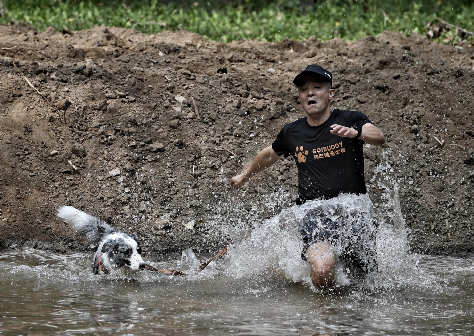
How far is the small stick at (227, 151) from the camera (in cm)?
1466.4
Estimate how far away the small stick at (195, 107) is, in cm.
1570.3
